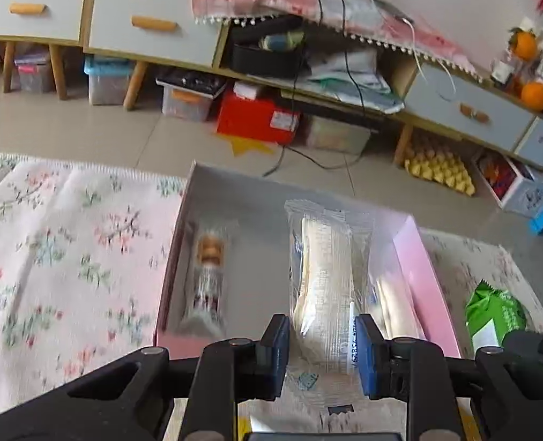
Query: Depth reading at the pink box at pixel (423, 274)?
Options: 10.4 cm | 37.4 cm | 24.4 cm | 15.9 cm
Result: 37.4 cm
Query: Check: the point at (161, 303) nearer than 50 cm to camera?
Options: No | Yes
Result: Yes
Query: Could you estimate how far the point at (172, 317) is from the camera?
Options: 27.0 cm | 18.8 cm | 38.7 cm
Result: 27.0 cm
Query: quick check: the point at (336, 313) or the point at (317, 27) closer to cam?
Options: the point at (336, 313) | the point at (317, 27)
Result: the point at (336, 313)
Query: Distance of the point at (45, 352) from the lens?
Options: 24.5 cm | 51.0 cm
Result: 24.5 cm
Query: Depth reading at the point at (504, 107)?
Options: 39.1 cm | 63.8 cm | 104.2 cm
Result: 104.2 cm
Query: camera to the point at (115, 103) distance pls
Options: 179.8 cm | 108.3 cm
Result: 108.3 cm
